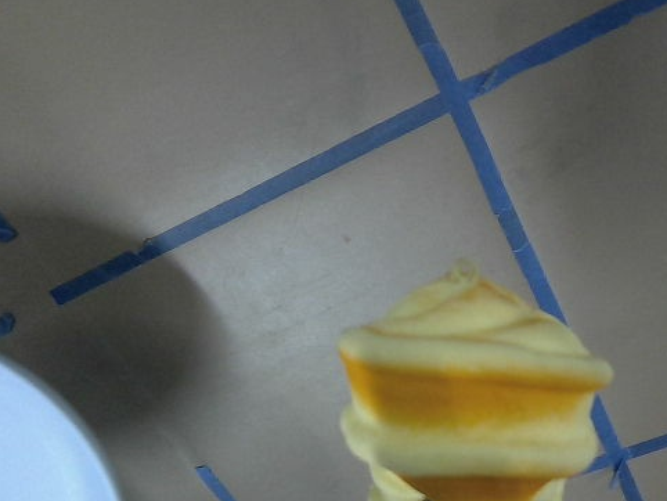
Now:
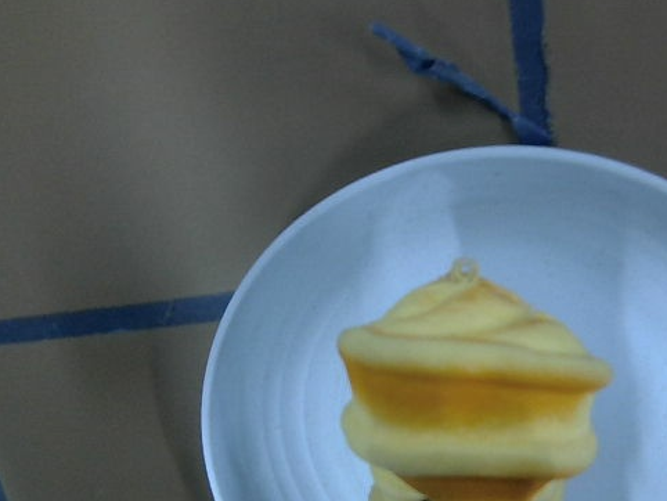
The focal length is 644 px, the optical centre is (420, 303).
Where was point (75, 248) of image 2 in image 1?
out of view
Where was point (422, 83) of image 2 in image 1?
out of view
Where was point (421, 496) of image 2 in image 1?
moved
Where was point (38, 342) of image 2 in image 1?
out of view
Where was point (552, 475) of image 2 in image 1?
moved
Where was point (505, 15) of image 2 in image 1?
out of view
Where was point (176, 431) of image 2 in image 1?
out of view
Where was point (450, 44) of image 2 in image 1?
out of view
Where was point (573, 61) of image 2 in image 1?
out of view
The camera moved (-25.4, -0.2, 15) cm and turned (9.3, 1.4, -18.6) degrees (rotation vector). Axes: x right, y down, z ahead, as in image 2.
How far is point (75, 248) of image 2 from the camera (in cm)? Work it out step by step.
In image 1: out of view, so can't triangulate
Depth by eye ≈ 23.5 cm
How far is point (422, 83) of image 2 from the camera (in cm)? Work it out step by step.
In image 1: out of view, so can't triangulate
Depth by eye ≈ 20.1 cm
